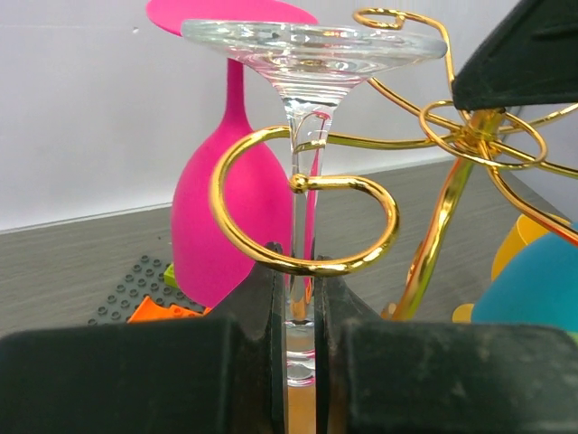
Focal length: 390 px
Query: If I'm looking through this camera, how far away is point [450, 186]?
A) 10.7 cm
B) 18.7 cm
Result: B
Query: distance from camera to point [23, 18]?
A) 25.0 cm
B) 39.3 cm
Result: B
Query: Which of the two, point [406, 193] or point [491, 112], is further from the camera?
A) point [406, 193]
B) point [491, 112]
Result: A
Query: What's the z-distance of point [443, 258] from the camera?
A) 28.2 cm
B) 56.5 cm
Result: B
